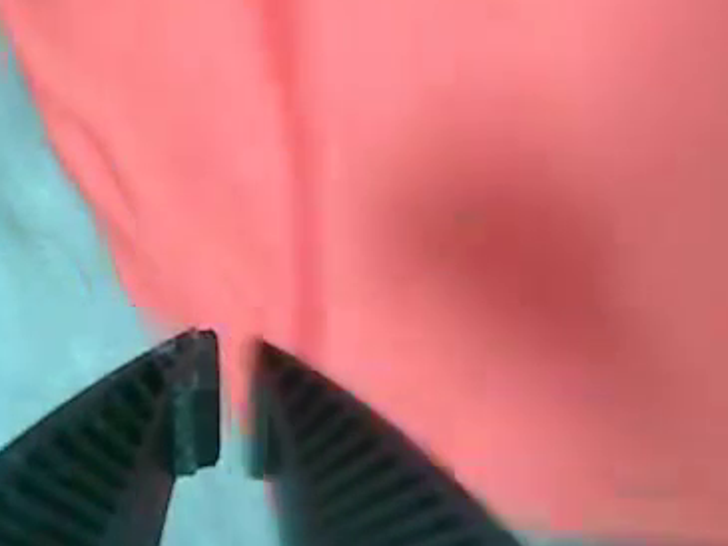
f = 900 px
* **3D dist pixel (635, 234) to pixel (184, 505) (m):** 0.138
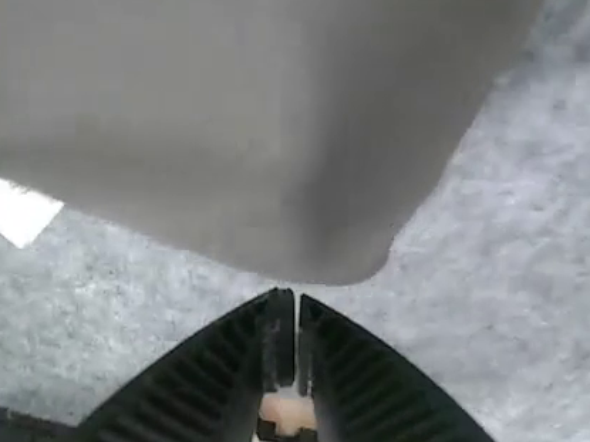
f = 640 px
* **3D dist pixel (528, 245) to pixel (223, 148) (m):** 0.089
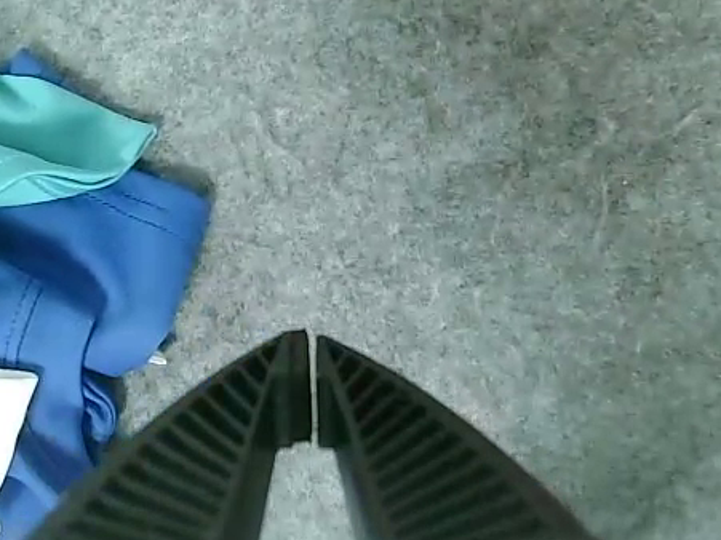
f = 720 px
* **3D dist pixel (181, 273) to pixel (603, 417) (m):** 0.157
